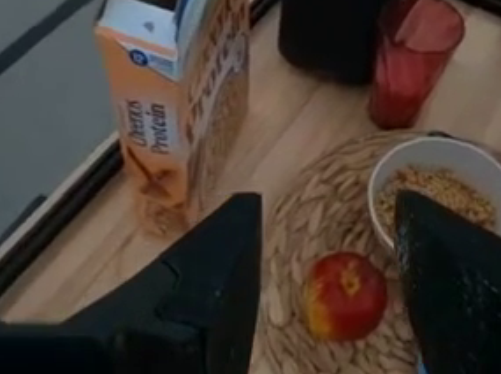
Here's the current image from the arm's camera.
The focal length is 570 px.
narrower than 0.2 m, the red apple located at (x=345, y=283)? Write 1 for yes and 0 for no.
1
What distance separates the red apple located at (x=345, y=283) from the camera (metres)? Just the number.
0.491
